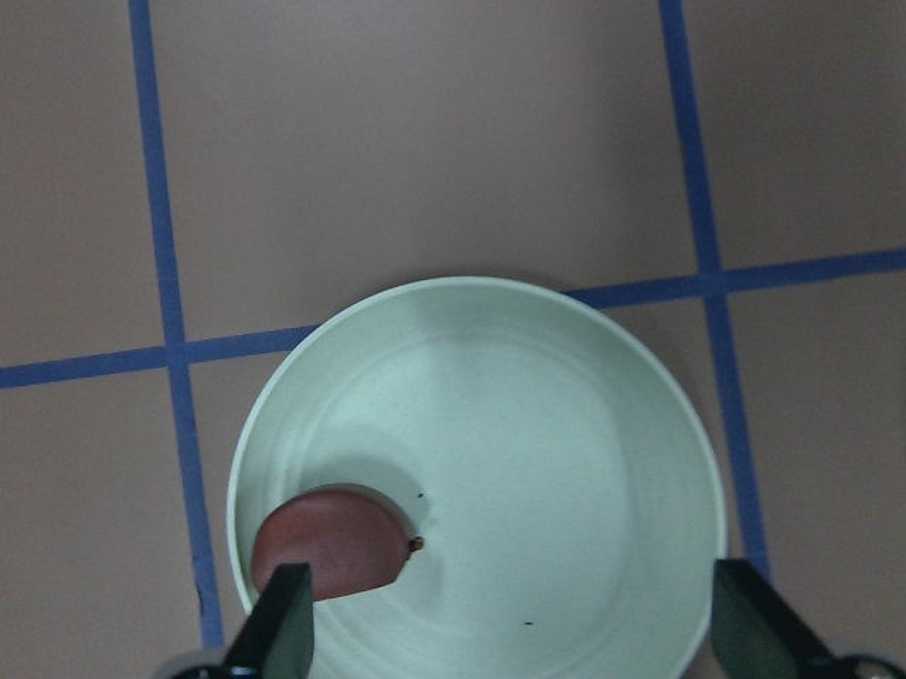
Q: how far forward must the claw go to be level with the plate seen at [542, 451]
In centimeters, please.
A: Approximately 12.1 centimeters.
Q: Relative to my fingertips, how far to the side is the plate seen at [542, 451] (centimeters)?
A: Right by 2.4 centimeters.
